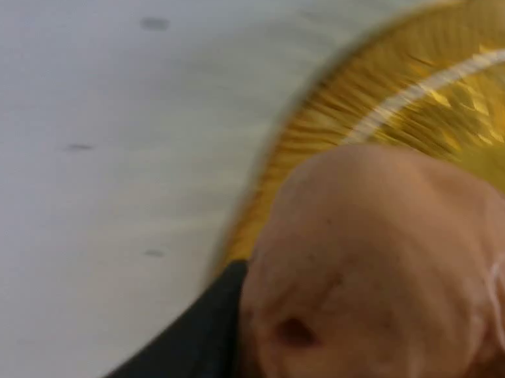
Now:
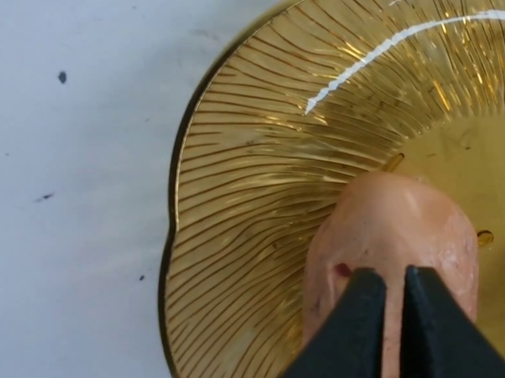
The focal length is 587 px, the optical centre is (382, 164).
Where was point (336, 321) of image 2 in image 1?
on the gripper
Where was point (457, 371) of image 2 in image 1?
on the gripper
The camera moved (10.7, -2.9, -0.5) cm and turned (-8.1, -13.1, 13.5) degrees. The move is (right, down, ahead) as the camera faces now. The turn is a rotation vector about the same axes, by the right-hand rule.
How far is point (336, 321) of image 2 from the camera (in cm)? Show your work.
Same point in image 1: it moves with the camera, so can't triangulate
Estimated depth: about 9.2 cm
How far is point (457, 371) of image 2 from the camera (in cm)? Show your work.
Same point in image 1: it moves with the camera, so can't triangulate
Estimated depth: about 7.8 cm
